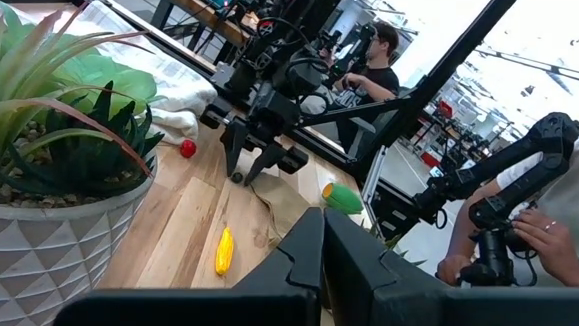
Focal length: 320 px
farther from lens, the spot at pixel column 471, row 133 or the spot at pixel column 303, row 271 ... the spot at pixel column 471, row 133
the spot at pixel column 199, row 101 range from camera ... 553mm
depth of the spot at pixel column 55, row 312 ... 188mm
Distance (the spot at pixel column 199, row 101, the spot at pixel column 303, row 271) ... 528mm
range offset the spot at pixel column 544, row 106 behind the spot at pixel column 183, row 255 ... 3158mm
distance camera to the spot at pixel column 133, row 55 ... 548mm
